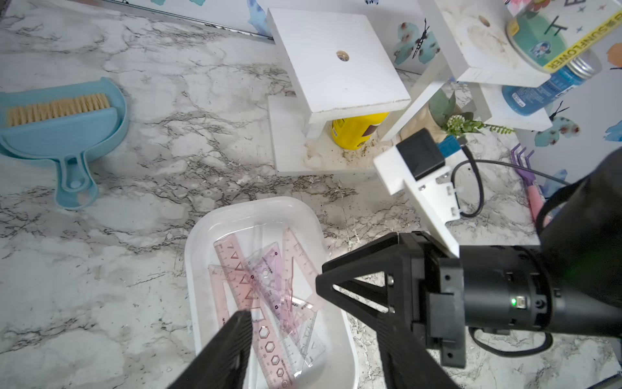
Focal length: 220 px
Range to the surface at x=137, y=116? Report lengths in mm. Looks like 347 millimetres.
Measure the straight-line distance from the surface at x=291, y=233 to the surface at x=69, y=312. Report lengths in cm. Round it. 27 centimetres or so.
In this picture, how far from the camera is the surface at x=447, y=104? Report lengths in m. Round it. Roughly 0.39 metres from the viewpoint.
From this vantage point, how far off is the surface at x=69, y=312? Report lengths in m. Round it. 0.25 metres.
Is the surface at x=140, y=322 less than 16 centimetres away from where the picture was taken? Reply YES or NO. NO
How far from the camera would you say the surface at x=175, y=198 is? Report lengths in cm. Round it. I'd say 32 centimetres.
